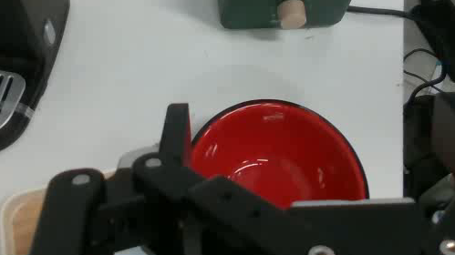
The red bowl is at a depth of five hundred seven millimetres.
